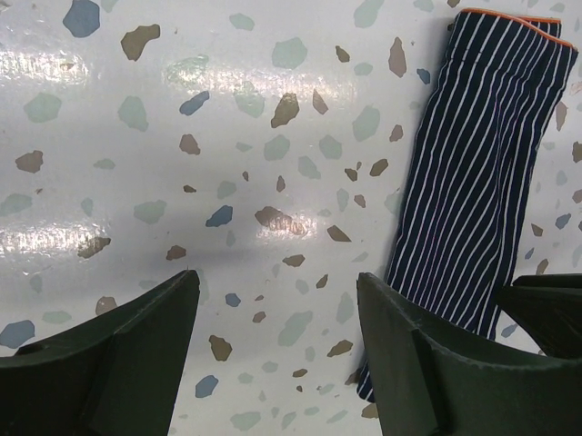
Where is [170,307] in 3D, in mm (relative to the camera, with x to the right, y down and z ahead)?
(-40, 28, 113)

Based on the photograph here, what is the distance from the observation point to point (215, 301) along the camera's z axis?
198 mm

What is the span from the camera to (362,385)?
0.250 m

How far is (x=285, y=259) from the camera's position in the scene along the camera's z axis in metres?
0.207

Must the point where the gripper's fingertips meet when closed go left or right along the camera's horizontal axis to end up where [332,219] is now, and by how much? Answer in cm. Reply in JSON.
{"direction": "right", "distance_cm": 2.9}

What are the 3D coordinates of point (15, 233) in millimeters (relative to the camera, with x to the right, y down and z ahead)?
(-125, 6, 155)

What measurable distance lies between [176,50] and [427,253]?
187 millimetres

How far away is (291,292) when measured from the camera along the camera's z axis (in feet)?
0.702

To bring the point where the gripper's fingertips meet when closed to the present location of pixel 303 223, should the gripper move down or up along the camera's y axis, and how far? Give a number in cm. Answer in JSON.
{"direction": "up", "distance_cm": 2.3}

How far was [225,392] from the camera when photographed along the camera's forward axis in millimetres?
215

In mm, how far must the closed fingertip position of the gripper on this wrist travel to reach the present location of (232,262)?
55

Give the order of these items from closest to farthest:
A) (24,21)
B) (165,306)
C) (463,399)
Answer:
(463,399), (165,306), (24,21)

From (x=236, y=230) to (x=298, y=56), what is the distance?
96 mm

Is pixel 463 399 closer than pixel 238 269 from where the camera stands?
Yes

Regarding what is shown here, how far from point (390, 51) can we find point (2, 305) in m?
0.234

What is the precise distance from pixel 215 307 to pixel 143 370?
0.348 ft

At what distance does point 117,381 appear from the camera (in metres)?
0.080

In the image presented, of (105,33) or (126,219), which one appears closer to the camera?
(105,33)

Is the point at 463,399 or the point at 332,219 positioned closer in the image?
the point at 463,399

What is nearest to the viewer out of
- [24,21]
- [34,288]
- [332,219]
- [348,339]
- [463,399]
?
[463,399]

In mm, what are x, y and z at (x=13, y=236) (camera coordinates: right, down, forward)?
(-125, 7, 155)

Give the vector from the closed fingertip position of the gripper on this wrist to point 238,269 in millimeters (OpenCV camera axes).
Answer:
(-24, 3, 50)

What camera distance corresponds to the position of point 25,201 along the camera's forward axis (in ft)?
0.503

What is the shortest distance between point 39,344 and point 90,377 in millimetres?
17

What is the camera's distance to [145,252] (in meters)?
0.177

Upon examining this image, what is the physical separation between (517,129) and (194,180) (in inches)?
8.17

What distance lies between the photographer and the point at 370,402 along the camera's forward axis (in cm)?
26.3
